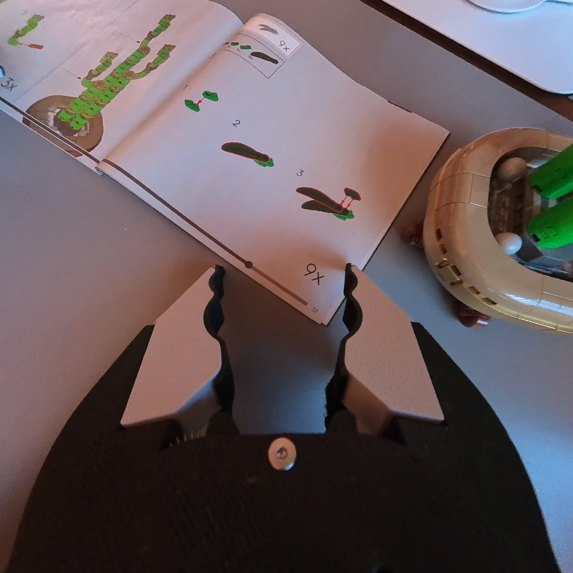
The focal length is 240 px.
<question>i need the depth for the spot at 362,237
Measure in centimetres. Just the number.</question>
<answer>16.0</answer>
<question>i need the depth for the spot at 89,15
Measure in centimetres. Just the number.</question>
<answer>20.7</answer>
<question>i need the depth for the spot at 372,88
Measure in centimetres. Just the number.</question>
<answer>19.0</answer>
